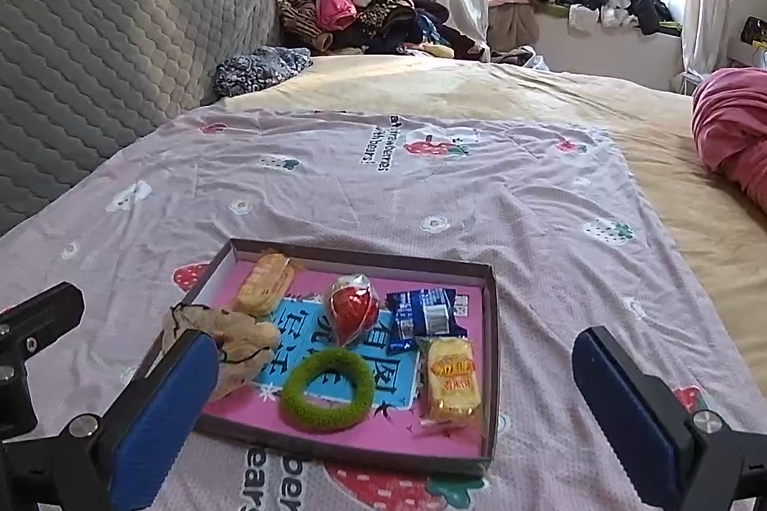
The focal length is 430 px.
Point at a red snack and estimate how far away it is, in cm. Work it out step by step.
Location: (349, 300)
Endpoints: (341, 276), (361, 336)
Span in the image = √((361 − 341)² + (336 − 276)²) = 63 px
True span ≈ 5.8 cm
Depth = focal length × true span ÷ span in the image = 430 × 5.8 ÷ 63 = 39.6 cm
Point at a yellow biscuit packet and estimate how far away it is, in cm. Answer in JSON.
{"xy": [450, 367], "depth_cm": 33.7}
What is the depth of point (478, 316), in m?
0.42
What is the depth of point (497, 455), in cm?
29.2
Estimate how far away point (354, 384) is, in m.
0.35
